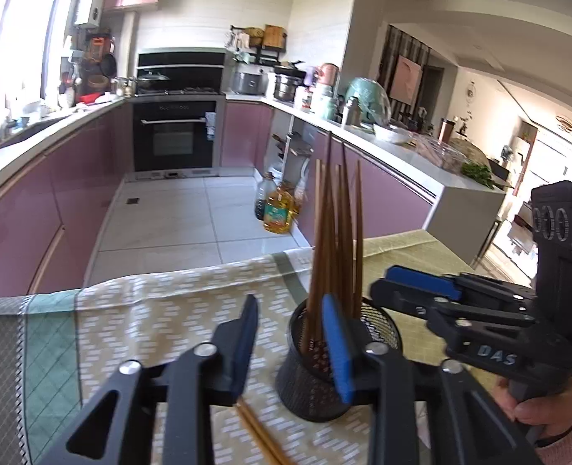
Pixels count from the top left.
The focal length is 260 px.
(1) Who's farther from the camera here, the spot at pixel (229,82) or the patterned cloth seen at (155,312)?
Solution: the spot at pixel (229,82)
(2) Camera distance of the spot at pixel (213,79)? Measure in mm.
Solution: 2136 millimeters
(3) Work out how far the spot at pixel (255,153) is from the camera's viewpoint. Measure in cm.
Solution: 237.3 centimeters
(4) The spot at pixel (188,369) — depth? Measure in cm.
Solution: 6.5 centimeters
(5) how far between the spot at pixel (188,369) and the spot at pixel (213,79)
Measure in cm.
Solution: 267.7 centimeters
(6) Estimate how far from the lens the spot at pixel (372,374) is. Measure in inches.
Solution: 2.7 inches
